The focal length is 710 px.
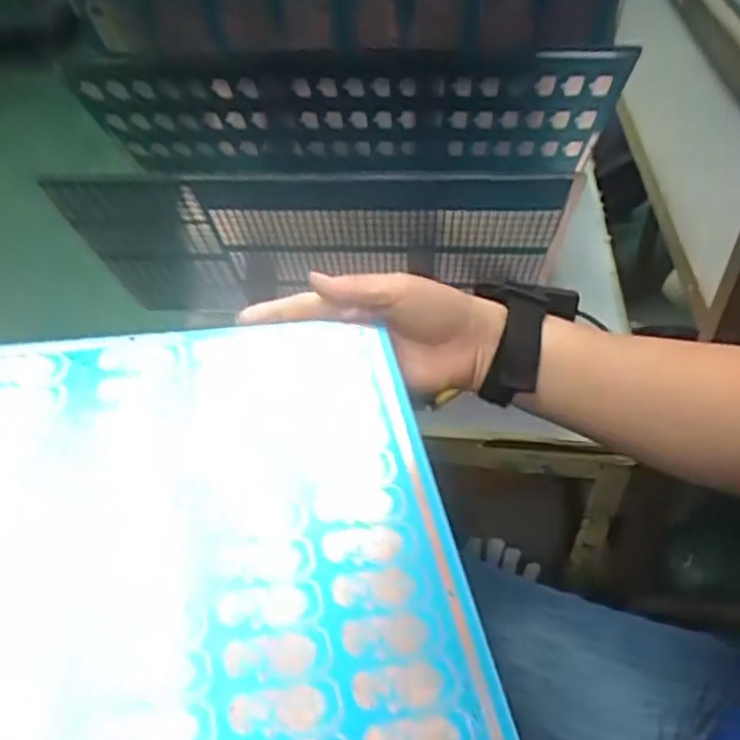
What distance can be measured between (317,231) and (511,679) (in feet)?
1.216

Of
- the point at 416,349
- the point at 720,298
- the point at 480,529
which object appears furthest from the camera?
the point at 480,529

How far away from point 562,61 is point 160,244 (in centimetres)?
35.5

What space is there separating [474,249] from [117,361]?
0.326 metres

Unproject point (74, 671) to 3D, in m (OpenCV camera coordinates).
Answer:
(-0.118, 0.120, 0.284)

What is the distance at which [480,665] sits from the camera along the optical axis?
0.306 meters

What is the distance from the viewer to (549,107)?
23.27 inches

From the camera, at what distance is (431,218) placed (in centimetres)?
55.9

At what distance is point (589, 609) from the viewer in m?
0.554

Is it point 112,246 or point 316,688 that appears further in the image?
point 112,246

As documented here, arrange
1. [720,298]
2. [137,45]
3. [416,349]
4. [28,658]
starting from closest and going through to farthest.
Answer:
[28,658] < [416,349] < [720,298] < [137,45]

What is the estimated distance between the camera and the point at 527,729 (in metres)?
0.494

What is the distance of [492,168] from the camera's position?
699 mm

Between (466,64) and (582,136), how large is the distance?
15.0 centimetres

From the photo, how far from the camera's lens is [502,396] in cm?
45.2

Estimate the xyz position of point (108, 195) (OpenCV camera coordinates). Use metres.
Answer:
(-0.200, -0.134, 0.547)

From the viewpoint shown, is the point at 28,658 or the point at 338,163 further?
the point at 338,163

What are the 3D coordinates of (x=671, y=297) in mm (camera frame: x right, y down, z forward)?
(590, -142, 1396)

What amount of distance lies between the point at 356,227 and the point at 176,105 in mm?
193

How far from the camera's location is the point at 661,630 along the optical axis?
21.15 inches

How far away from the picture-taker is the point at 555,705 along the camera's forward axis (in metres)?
0.492

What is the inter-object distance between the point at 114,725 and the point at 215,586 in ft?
0.212

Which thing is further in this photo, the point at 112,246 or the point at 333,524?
the point at 112,246
